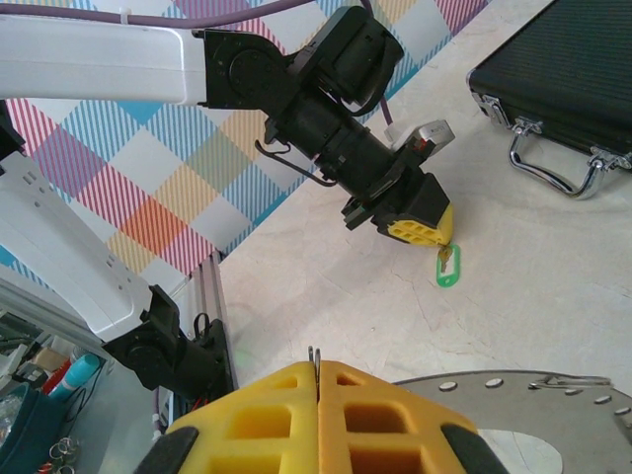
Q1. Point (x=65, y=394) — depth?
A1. 77.9 cm.

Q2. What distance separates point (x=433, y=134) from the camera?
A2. 38.3 cm.

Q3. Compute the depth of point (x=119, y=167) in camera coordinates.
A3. 65.5 cm.

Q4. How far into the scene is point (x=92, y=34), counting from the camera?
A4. 27.6 cm.

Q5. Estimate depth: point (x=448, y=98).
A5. 55.8 cm.

